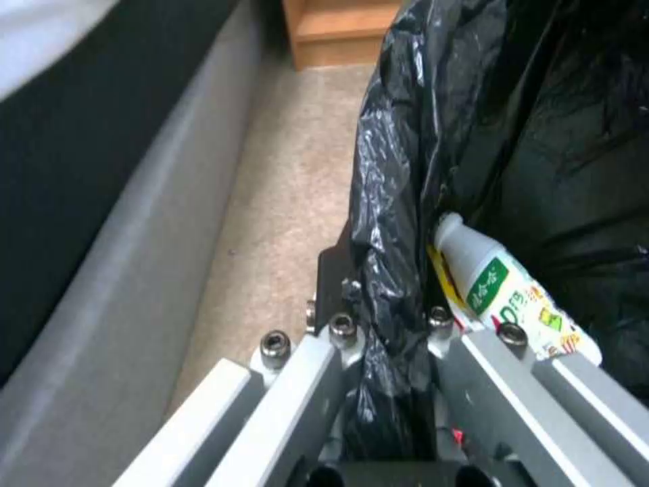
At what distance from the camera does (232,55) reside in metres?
0.639

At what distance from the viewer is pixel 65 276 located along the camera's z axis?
13.03 inches

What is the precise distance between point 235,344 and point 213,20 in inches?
15.13

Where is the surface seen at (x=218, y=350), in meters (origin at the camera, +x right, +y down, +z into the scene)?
(-0.152, 0.118, 0.483)

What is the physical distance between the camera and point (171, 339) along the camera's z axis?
45.7 cm

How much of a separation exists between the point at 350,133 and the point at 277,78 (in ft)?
0.849

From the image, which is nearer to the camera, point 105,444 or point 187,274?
point 105,444

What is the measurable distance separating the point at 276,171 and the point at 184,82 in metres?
0.217

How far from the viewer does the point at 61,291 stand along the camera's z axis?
328 mm

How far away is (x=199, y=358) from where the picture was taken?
1.594 feet

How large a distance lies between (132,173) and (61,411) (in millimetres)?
207

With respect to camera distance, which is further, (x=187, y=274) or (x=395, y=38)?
(x=187, y=274)

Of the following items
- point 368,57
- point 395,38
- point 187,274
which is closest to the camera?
point 395,38

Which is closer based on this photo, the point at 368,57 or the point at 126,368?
the point at 126,368

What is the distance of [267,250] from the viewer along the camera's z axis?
0.554 metres

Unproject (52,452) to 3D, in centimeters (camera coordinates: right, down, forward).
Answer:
(-25.2, 14.7, 30.3)

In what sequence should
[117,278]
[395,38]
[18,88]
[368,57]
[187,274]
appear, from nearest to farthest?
[395,38] → [18,88] → [117,278] → [187,274] → [368,57]

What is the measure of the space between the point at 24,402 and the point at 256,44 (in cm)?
68.5

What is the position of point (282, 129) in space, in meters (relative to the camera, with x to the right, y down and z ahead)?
(-0.083, -0.185, 0.707)

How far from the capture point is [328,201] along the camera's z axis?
1.923 ft

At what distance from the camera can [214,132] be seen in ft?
1.839

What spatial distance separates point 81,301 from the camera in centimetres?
33.3

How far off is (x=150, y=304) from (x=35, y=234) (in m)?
0.137
